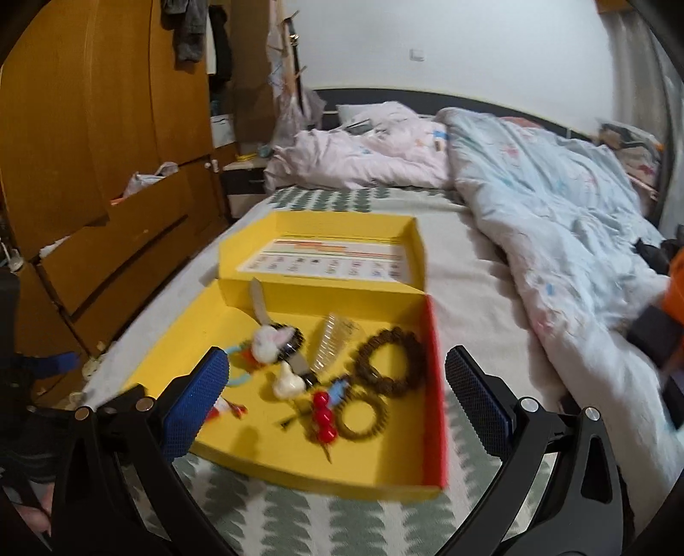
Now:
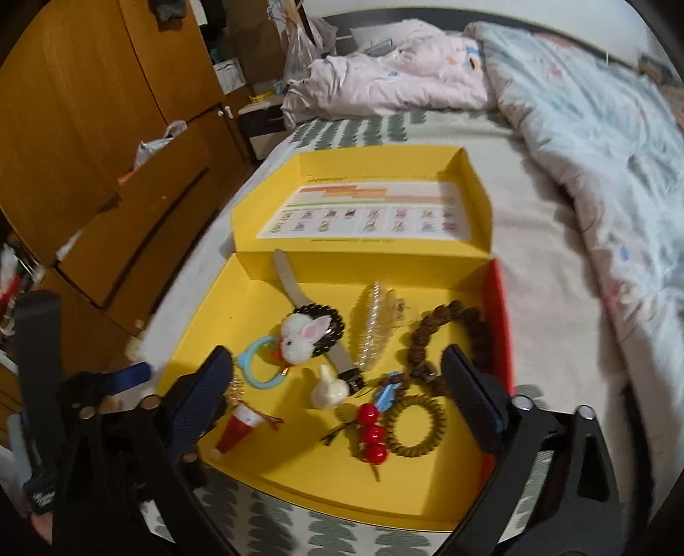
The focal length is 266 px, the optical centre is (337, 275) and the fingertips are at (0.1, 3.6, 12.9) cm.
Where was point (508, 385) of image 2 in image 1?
[438, 389]
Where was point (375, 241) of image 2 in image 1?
[334, 280]
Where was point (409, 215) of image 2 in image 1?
[363, 265]
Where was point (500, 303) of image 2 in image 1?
[432, 329]
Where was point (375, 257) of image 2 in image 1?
[334, 290]
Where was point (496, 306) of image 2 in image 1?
[429, 332]
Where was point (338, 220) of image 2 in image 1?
[305, 264]
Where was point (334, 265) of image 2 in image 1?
[298, 296]
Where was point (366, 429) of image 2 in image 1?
[320, 413]
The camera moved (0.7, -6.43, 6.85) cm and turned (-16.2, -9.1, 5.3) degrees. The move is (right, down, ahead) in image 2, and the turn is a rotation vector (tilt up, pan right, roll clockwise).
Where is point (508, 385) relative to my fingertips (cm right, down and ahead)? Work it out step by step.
Same point in image 1: (438, 389)
Lens distortion: too large to triangulate
Depth ≈ 15.8 cm
Right of the camera ≈ 12.9 cm
Down from the camera ≈ 8.4 cm
From the fingertips = (right, down, depth) − fingertips = (12.9, 8.4, 15.8) − (0.1, 3.6, 12.9) = (12.8, 4.8, 2.9) cm
Between the fingers? no
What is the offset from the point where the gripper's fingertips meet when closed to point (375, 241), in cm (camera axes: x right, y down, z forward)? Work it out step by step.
Same point in image 1: (334, 280)
Lens distortion: small
Without the rotation = (334, 280) rotated by (16.2, 9.1, -5.3) degrees = (374, 201)
Shift in y = 201 − 241 = -40 px
Pixels from centre = 201 − 275 = -74 px
Depth = (focal length × move down − pixels from centre × move ahead) ÷ shift = (266 × (-6.43) − (-74) × 6.85) ÷ (-40) = (-1710.38 − (-506.9)) ÷ (-40) = -1203.48 ÷ (-40) = 30.1 cm
Right of the camera = (x − centre x) × depth ÷ focal length = (375 − 337) × 30.1 ÷ 266 = 4.3 cm
Down from the camera = (y − centre y) × depth ÷ focal length = (241 − 275) × 30.1 ÷ 266 = -3.8 cm
From the fingertips = (right, down, depth) − fingertips = (4.3, -3.8, 30.1) − (0.1, 3.6, 12.9) = (4.2, -7.4, 17.2) cm
Between the fingers? no
